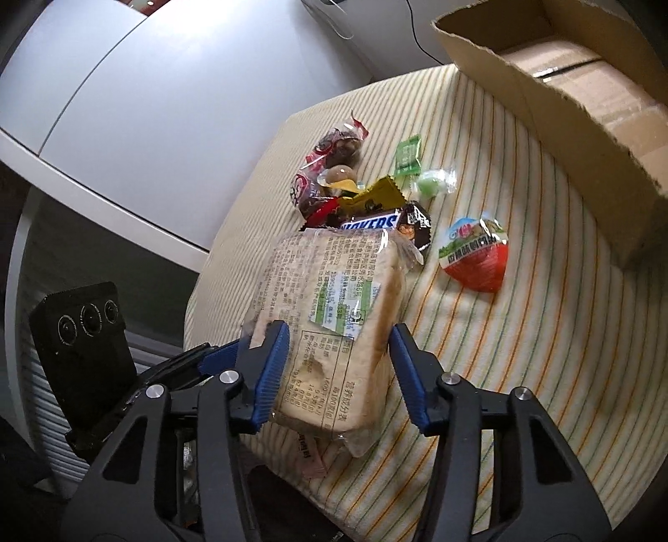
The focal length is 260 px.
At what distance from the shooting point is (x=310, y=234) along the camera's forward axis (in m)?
0.145

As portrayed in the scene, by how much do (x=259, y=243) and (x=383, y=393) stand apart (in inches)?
8.84

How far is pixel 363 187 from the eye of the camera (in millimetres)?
209

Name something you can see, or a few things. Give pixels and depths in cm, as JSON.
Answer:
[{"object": "bread pack", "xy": [330, 317], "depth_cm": 11.7}, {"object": "red jelly cup", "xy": [476, 259], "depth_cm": 11.3}]

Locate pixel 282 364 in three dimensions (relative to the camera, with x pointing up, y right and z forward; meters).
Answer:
(-0.043, -0.023, 0.102)

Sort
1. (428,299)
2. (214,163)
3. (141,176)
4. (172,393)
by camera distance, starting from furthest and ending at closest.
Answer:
1. (214,163)
2. (141,176)
3. (428,299)
4. (172,393)

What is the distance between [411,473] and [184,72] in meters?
0.579

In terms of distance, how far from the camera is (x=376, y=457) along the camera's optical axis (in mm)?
112

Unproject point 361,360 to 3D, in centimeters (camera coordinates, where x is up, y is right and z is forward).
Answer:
(-4.1, 1.1, 10.3)

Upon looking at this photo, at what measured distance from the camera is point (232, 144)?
405 mm

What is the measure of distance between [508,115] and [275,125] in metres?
0.431

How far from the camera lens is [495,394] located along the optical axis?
0.068 metres

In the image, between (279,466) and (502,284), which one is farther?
(279,466)

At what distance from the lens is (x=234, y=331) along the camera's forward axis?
24.8 centimetres

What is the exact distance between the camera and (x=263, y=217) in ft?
1.021

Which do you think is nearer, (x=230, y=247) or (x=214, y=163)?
(x=230, y=247)

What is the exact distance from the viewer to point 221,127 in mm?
381

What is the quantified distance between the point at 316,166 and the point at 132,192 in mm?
320
